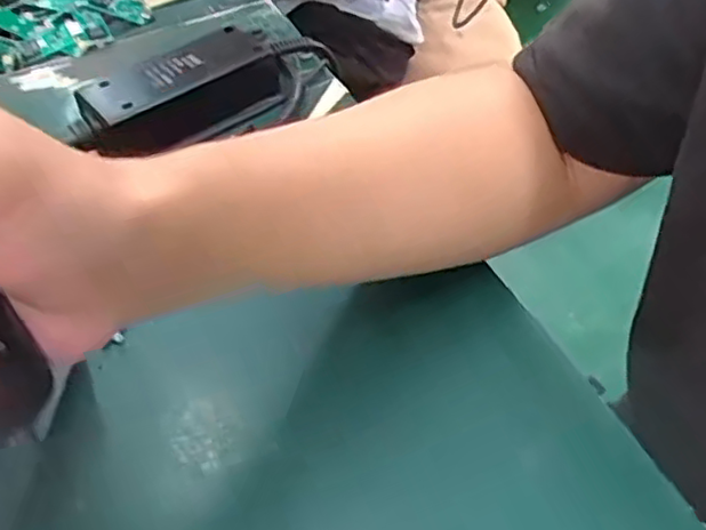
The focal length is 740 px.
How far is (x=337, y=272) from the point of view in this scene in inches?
11.60

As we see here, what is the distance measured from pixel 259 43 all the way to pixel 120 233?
0.298 m

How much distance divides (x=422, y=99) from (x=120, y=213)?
0.163 meters

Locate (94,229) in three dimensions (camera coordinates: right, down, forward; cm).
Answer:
(-6.7, -0.9, 19.2)

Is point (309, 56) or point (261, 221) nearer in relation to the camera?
point (261, 221)

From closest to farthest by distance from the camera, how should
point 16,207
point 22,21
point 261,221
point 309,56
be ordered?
point 16,207, point 261,221, point 309,56, point 22,21

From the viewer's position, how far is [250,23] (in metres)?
0.557

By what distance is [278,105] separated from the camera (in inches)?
18.70

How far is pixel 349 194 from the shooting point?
0.288 metres

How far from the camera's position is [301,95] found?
482 millimetres

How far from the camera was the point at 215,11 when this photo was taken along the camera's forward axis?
56.4 cm

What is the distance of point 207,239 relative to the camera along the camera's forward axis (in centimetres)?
23.9

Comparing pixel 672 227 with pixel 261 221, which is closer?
pixel 261 221

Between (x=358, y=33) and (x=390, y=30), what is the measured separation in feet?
0.152

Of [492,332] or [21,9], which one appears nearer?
[492,332]

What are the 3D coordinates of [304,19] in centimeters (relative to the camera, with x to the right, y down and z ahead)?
(-5.2, -26.0, 78.3)

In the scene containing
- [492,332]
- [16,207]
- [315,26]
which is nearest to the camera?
[16,207]

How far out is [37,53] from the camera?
21.32 inches

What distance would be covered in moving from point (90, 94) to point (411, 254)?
241 mm

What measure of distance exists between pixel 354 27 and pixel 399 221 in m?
0.551

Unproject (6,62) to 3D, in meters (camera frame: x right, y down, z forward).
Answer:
(-0.250, -0.146, 0.532)

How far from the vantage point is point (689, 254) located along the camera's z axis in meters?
0.323

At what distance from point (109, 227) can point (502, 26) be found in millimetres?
921
